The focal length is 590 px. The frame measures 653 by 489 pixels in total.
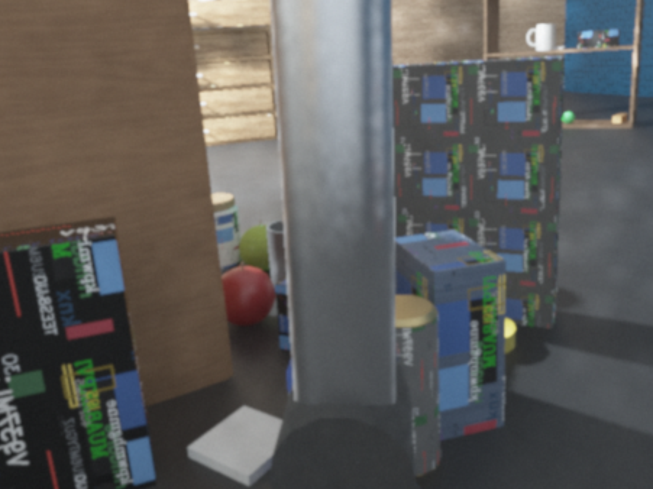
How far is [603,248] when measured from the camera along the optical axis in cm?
92.8

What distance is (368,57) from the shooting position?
279 mm

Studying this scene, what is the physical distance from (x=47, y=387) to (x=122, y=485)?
10.3 cm

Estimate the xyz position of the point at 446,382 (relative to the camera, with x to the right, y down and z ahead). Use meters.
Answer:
(0.100, 0.114, 0.492)

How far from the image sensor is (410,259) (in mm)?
507

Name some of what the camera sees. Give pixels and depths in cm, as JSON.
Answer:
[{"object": "tile", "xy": [239, 444], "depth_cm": 50.7}, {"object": "box", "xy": [464, 324], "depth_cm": 48.0}]

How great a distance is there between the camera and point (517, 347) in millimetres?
648

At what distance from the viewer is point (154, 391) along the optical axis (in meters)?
0.591

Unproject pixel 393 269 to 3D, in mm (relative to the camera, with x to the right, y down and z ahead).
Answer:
(37, 14, 327)

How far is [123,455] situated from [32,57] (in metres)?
0.322

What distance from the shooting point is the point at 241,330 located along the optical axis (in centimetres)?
73.7

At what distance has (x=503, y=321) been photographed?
1.604ft

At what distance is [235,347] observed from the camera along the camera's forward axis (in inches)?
27.33

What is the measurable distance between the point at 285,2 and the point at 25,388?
1.074 feet
